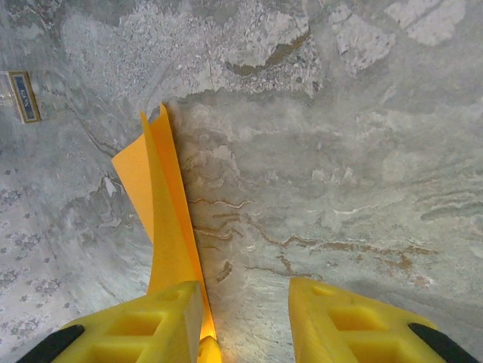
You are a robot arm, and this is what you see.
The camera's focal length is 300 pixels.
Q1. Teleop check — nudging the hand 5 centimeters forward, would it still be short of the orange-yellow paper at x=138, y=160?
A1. Yes.

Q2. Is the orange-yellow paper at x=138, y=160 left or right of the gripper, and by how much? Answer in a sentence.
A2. Lining my fingers up with the orange-yellow paper at x=138, y=160 takes a sideways move of 7.2 centimeters to the left.

